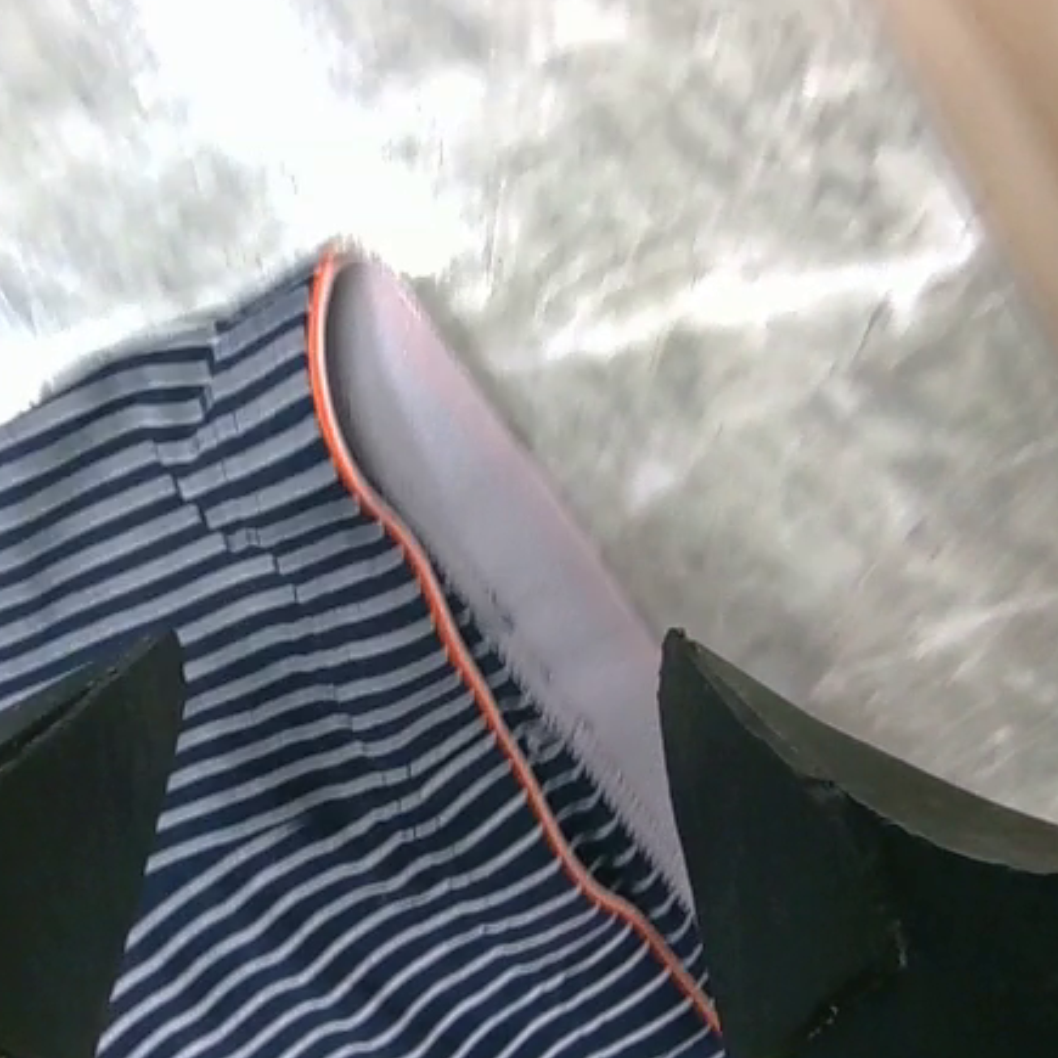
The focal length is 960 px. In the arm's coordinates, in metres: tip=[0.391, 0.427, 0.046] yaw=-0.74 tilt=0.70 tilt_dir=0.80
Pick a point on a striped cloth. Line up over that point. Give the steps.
Striped cloth: at (368, 947)
Spot straight below the gripper: (417, 614)
Error right in the picture ≈ -0.010 m
Error up in the picture ≈ -0.069 m
Picture right, in the arm's axes = (cos(yaw), sin(yaw)) = (cos(-0.74), sin(-0.74)) = (0.738, -0.674)
Picture up, in the arm's axes = (-sin(yaw), cos(yaw)) = (0.674, 0.738)
Move = error right × picture right + error up × picture up = -0.010 × (0.738, -0.674) + (-0.069) × (0.674, 0.738) = (-0.054, -0.044) m
New position = tip + move = (0.391, 0.427) + (-0.054, -0.044) = (0.337, 0.383) m
Distance to move = √((-0.054)² + (-0.044)²) = 0.070 m
Already lined up (within 0.02 m)? 0.070 ≥ 0.02, so no
